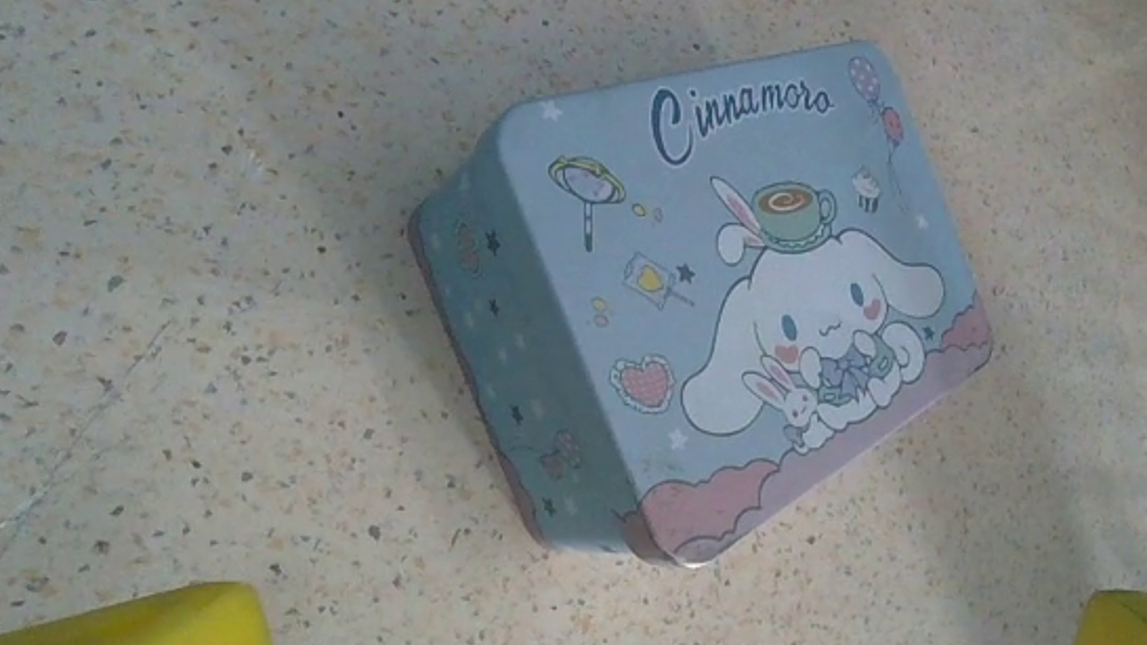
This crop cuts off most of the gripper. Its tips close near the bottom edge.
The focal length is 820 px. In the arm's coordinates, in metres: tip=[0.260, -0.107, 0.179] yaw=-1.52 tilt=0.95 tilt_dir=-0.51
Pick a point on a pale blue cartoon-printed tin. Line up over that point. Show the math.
Pale blue cartoon-printed tin: pixel (702, 282)
Going straight down, the gripper lands at: (308, 589)
Gap right in the picture ≈ 0.077 m
Gap up in the picture ≈ 0.084 m
Picture right, in the arm's axes = (cos(yaw), sin(yaw)) = (cos(-1.52), sin(-1.52)) = (0.051, -0.999)
Picture up, in the arm's axes = (-sin(yaw), cos(yaw)) = (0.999, 0.051)
Move = gap right × picture right + gap up × picture up = 0.077 × (0.051, -0.999) + 0.084 × (0.999, 0.051) = (0.088, -0.073) m
Goal = tip + move = (0.260, -0.107) + (0.088, -0.073) = (0.348, -0.180) m
Length of the move = √(0.088² + (-0.073)²) = 0.114 m
Lined up before moving (within 0.02 m)? 0.114 ≥ 0.02, so no
